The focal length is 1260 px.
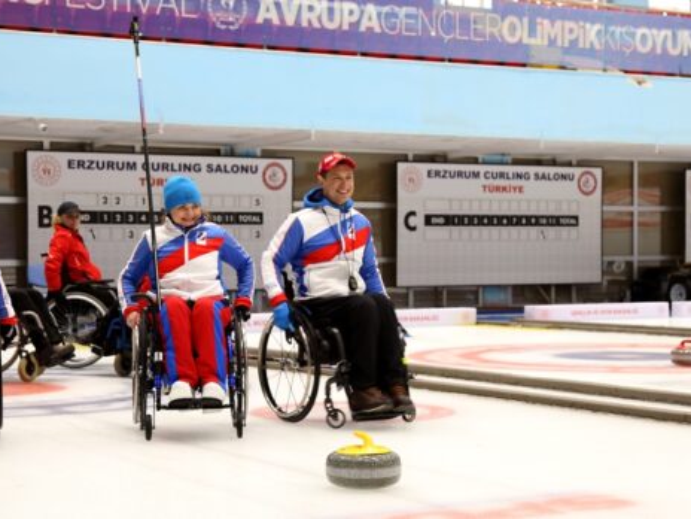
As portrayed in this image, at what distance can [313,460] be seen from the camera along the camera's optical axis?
4556 mm

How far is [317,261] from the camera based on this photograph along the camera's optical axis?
562cm

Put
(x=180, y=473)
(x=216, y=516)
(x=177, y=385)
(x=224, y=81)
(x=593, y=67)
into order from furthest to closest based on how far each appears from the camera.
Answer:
1. (x=593, y=67)
2. (x=224, y=81)
3. (x=177, y=385)
4. (x=180, y=473)
5. (x=216, y=516)

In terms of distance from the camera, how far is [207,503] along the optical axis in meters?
3.72

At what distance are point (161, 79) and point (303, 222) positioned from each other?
7.08 meters

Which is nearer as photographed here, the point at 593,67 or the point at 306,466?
the point at 306,466

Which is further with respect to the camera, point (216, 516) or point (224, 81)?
point (224, 81)

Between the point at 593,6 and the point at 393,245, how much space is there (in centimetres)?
393

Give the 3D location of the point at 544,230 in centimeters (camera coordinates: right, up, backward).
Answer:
(253, 37, -1623)

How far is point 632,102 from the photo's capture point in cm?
1518

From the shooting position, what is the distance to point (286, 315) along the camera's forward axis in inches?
214

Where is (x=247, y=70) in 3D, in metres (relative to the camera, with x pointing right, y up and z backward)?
(-1.01, 1.95, -13.00)

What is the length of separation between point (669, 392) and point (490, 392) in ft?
3.21

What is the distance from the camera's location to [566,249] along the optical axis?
16416mm

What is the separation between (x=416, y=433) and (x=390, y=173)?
10.3 meters

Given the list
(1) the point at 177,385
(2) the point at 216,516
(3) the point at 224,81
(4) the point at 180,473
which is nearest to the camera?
(2) the point at 216,516

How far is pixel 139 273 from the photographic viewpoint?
5.52 metres

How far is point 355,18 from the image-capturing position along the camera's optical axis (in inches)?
557

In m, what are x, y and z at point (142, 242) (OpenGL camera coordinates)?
(-0.89, 0.07, -5.45)

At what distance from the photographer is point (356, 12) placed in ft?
46.4

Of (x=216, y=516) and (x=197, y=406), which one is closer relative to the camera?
(x=216, y=516)

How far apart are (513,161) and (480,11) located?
2275 millimetres

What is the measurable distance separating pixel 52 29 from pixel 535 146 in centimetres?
599
